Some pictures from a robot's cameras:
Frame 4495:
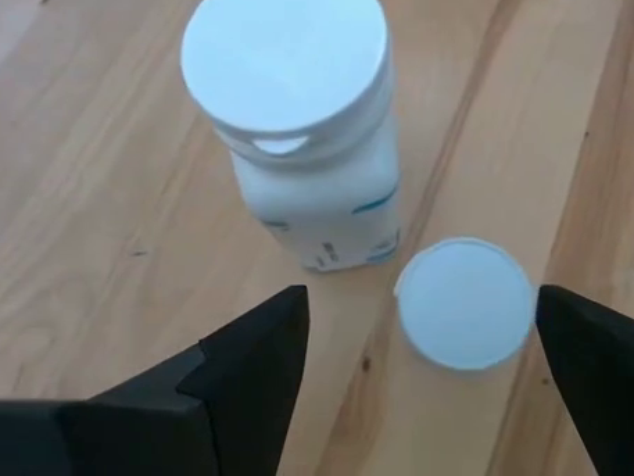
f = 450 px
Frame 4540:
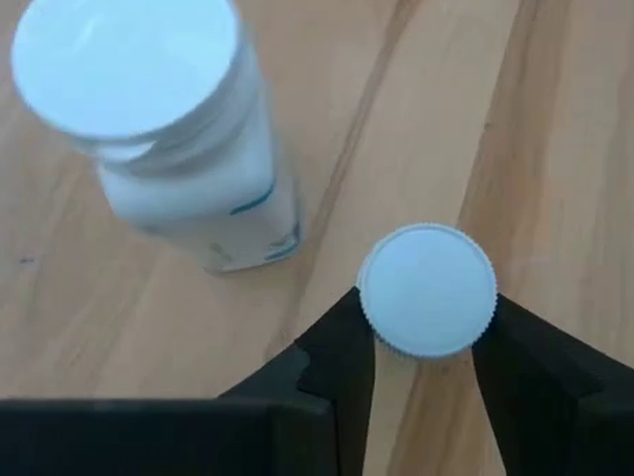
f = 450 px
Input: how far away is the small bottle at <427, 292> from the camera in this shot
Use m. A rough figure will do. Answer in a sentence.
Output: The camera sees the small bottle at <427, 292> at a depth of 0.08 m.
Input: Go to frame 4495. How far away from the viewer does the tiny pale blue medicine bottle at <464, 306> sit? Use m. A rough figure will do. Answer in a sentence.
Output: The camera's distance to the tiny pale blue medicine bottle at <464, 306> comes out to 0.09 m.
